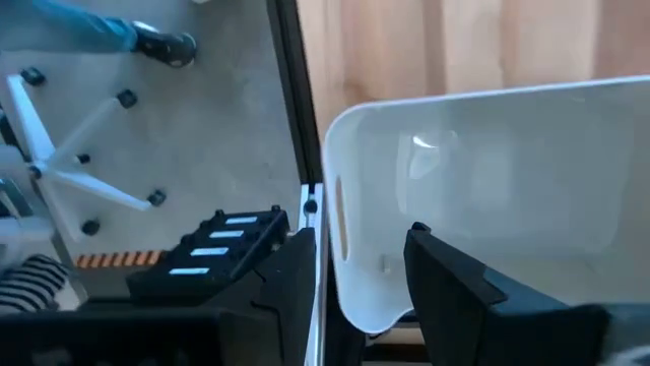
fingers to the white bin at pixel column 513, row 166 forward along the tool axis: 13.2 centimetres
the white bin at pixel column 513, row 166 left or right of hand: Right
